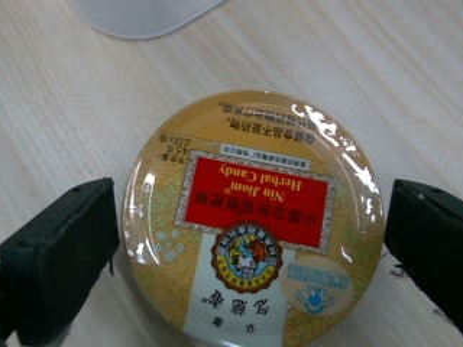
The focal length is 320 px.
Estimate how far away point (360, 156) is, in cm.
9.0
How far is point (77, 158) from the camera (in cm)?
10.5
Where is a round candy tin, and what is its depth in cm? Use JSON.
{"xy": [255, 223], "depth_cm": 8.5}
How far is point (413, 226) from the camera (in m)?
0.076
